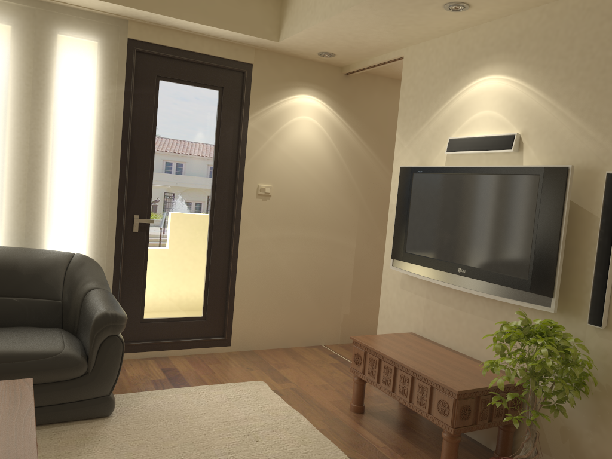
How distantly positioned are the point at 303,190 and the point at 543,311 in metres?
2.44

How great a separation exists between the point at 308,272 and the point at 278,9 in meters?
2.26

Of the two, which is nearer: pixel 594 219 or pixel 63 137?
pixel 594 219

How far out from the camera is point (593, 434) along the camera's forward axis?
2626 mm

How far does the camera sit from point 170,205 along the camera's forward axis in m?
4.29

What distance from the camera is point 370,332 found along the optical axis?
17.4ft

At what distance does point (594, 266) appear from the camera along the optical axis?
103 inches

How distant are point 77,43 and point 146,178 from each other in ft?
3.51

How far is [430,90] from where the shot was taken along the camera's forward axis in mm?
3780

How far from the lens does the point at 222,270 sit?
14.8ft

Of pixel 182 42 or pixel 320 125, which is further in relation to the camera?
pixel 320 125

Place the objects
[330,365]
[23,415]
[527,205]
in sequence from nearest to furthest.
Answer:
[23,415] < [527,205] < [330,365]

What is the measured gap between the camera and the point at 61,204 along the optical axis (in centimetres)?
384

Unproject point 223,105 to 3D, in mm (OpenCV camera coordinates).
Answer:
(-684, -1024, 4377)

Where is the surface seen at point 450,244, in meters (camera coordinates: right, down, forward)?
(0.92, 0.10, 3.39)

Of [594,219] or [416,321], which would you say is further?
[416,321]

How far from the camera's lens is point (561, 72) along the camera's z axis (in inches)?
113

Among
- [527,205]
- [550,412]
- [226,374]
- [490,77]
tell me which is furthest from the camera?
[226,374]

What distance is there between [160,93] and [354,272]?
7.88ft

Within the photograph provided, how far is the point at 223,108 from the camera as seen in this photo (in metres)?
4.38

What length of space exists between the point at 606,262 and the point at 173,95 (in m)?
3.24

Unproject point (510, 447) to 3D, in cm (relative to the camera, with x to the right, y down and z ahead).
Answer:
(115, 123, 299)

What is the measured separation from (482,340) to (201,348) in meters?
2.34
